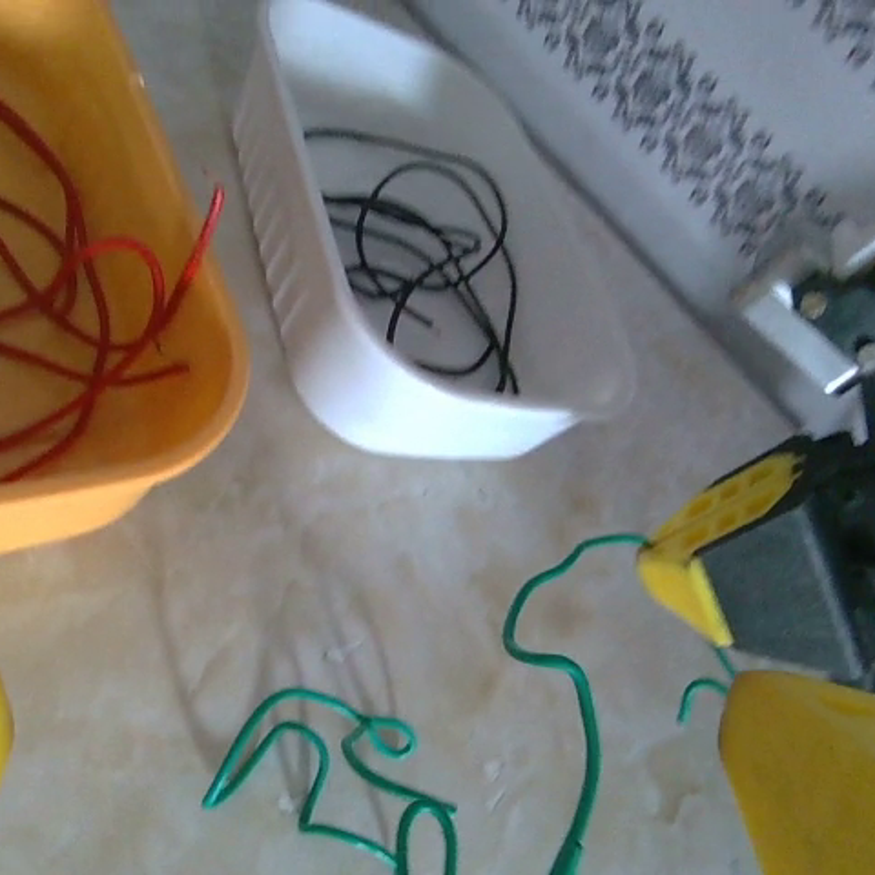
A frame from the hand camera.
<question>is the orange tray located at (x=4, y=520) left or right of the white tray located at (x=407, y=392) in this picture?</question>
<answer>Left.</answer>
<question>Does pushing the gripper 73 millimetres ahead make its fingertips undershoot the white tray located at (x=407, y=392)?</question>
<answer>Yes.</answer>
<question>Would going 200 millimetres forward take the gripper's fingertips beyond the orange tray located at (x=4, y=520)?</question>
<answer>Yes.</answer>
